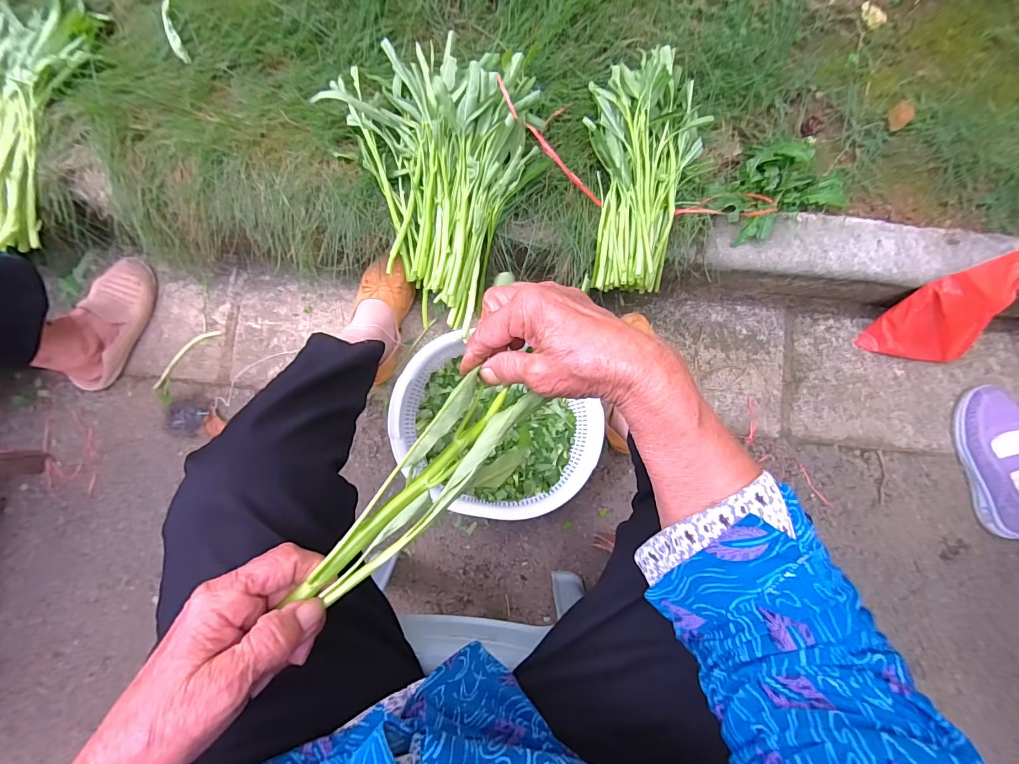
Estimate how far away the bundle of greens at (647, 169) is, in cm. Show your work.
Edges: (644, 51), (656, 290)
True size ≈ 34.4 cm
Size in the image = √((656 - 644)² + (290 - 51)²) = 239 px
Focal length ≈ 430 px
Depth = focal length × true size / size in the image = 430 × 34.4 / 239 = 61.9 cm
